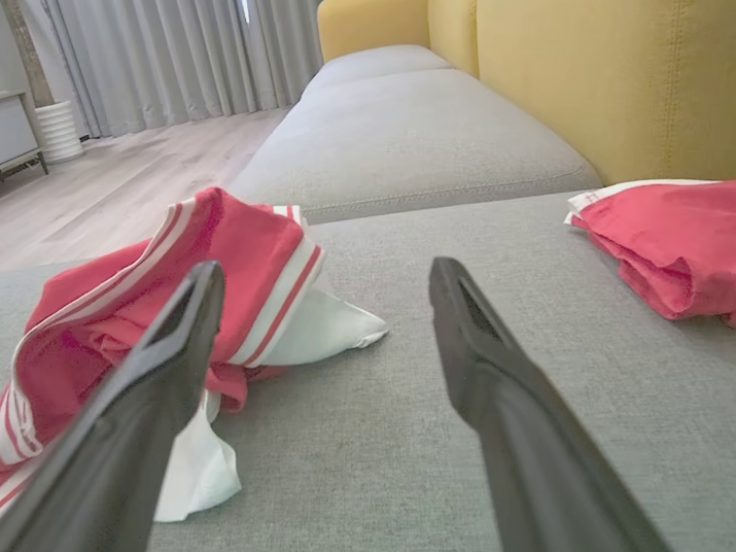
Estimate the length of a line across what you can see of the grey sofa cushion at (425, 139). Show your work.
Real span ≈ 50.0 cm
Opposite edges: (249, 162), (541, 124)
Span in the image = sqrt((541 - 249)^2 + (162 - 124)^2) = 294 px
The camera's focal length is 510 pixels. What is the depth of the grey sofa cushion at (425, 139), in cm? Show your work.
Depth = focal length * real span / span in the image = 510 * 50.0 / 294 = 86.7 cm
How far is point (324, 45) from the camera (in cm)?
286.0
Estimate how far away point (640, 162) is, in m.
0.627
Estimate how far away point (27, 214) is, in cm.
226.7
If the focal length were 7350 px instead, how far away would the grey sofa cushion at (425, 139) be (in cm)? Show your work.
Depth = focal length * real span / span in the image = 7350 * 50.0 / 294 = 1250.0 cm
